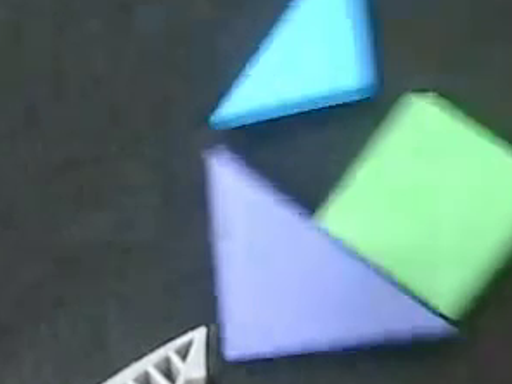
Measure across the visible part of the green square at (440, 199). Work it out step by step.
Physical size ≈ 3.6 cm
Endpoints: (386, 274), (491, 132)
Size in pixels = √((491 − 386)² + (274 − 132)²) = 177 px
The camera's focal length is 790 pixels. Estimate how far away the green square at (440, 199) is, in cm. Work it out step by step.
Distance from the camera = focal length × physical size / size in pixels = 790 × 3.6 / 177 = 16.1 cm
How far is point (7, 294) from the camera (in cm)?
18.8
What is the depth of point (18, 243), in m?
0.19
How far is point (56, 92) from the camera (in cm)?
19.5
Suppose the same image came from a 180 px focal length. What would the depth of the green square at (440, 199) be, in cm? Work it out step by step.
Distance from the camera = focal length × physical size / size in pixels = 180 × 3.6 / 177 = 3.7 cm
